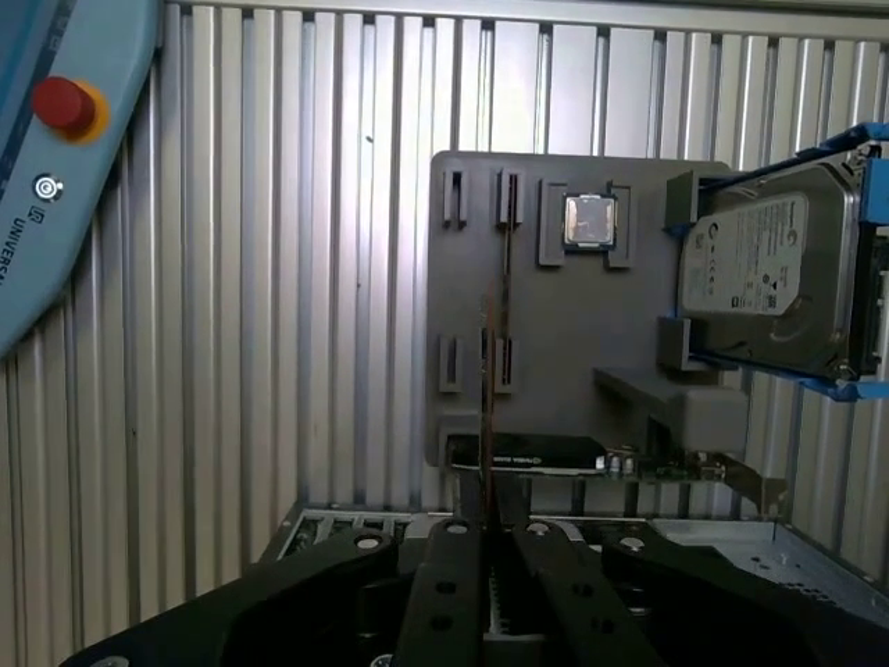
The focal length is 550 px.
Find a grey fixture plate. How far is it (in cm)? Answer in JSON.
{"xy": [556, 348], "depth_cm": 37.6}
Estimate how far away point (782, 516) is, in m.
0.403
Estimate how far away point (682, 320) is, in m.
0.343
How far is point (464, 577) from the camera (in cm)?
9.0
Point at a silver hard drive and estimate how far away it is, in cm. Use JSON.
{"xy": [763, 273], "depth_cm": 28.2}
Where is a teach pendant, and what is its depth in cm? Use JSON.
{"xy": [42, 139], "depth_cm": 32.9}
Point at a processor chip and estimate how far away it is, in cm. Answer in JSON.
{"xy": [589, 224], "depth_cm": 35.7}
